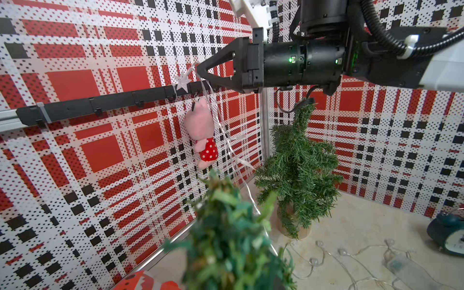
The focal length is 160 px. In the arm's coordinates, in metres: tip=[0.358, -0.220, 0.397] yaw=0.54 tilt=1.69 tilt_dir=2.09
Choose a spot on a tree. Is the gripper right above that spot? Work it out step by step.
Tree: at (295, 159)
Going straight down, the gripper lands: below the image
Gap right in the image ≈ 0.149 m
Gap up in the image ≈ 0.315 m
Image right, in the arm's axes = (cos(yaw), sin(yaw)) = (cos(0.54), sin(0.54)) = (0.858, 0.514)
Image up, in the arm's axes = (-sin(yaw), cos(yaw)) = (-0.514, 0.858)
Move = gap right × image right + gap up × image up = 0.149 × (0.858, 0.514) + 0.315 × (-0.514, 0.858) = (-0.034, 0.347) m
Target = tip + move = (0.358, -0.220) + (-0.034, 0.347) = (0.324, 0.127) m
Length of the move = √((-0.034)² + 0.347²) = 0.349 m
Lined up (within 0.02 m)? 0.349 ≥ 0.02, so no
